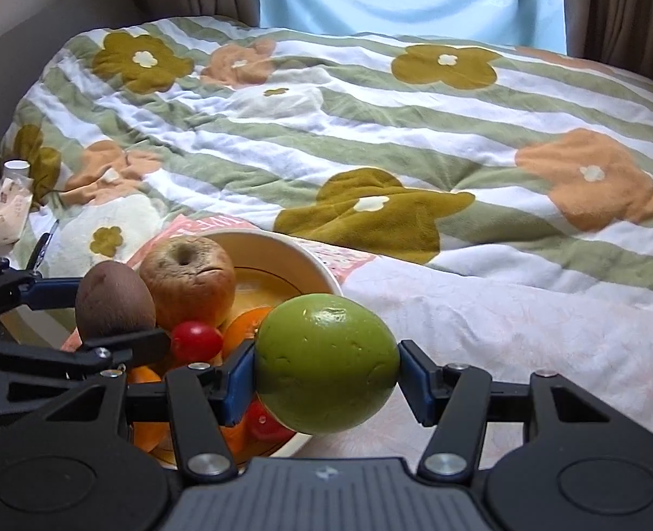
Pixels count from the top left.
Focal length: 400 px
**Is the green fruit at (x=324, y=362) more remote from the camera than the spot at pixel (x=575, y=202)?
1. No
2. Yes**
1.

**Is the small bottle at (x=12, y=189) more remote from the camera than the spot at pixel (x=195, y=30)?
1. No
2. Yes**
1.

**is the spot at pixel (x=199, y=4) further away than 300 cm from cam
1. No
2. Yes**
1.

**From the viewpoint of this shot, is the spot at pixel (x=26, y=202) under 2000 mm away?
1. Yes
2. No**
1.

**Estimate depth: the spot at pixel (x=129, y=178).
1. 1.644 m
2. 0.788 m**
2.

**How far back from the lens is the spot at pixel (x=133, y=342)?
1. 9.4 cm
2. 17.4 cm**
2.

